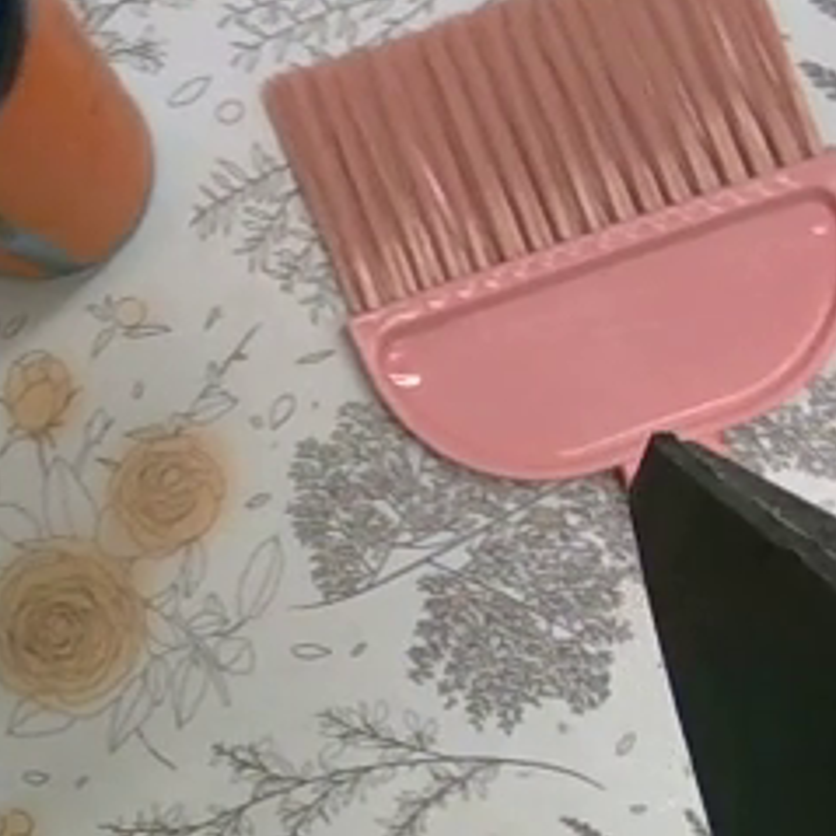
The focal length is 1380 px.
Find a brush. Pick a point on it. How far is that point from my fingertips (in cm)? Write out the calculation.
Where the fingertips would meet: at (236, 469), depth ≈ 14.9 cm
Brush: at (582, 204), depth ≈ 32.5 cm
Forward = object depth - fingertip depth = 32.5 - 14.9 = 17.6 cm
Right of the fingertips ≈ 8.0 cm
Down from the fingertips ≈ -4.1 cm
Distance = √(forward² + right² + down²) = √(17.6² + 8.0² + (-4.1)²) = 19.8 cm
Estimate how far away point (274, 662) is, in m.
0.323
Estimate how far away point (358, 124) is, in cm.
33.4
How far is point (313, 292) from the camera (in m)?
0.332
